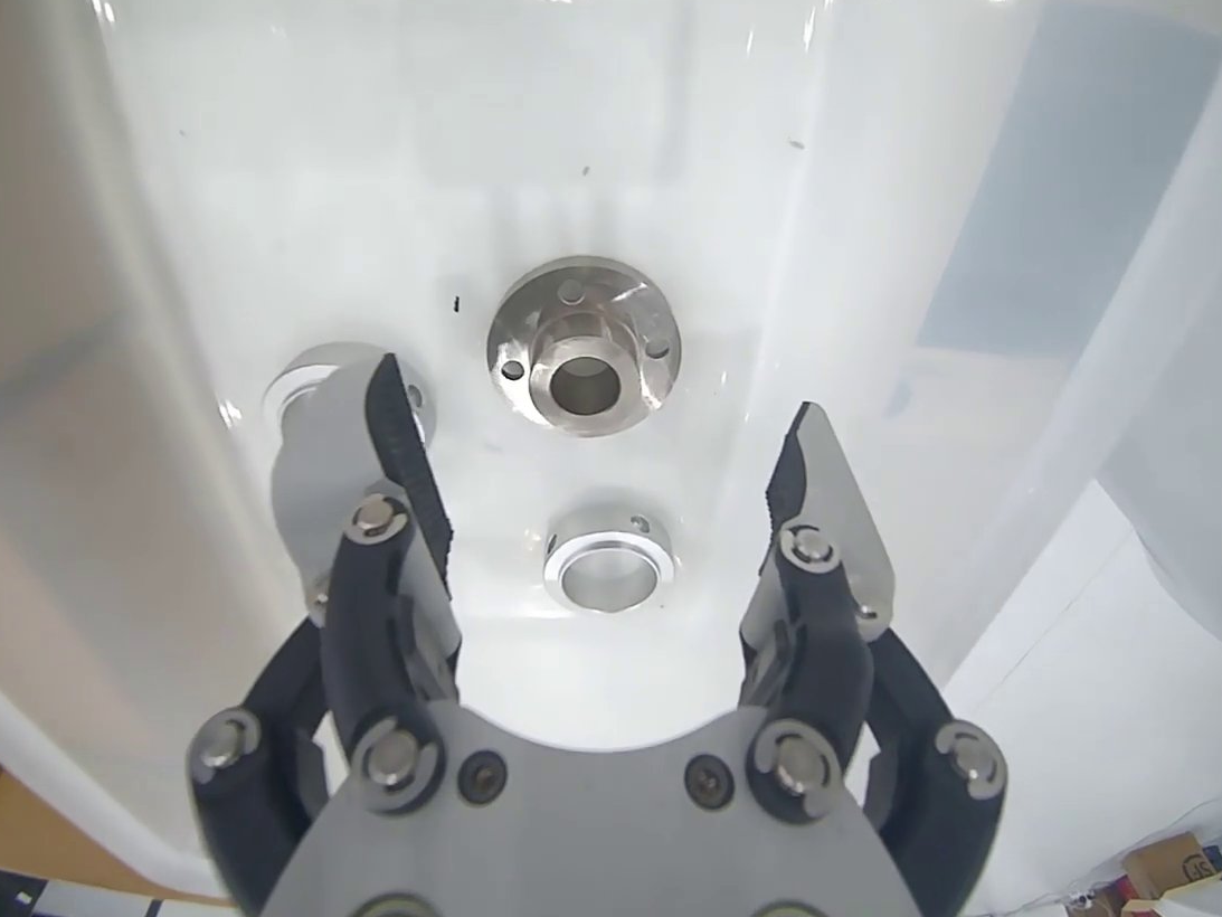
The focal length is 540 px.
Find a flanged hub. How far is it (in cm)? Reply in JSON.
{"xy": [584, 360], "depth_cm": 14.4}
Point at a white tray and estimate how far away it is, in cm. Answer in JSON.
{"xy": [235, 86], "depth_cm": 12.4}
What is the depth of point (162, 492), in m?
0.163
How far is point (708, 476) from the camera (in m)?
0.194
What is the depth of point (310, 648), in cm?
7.9
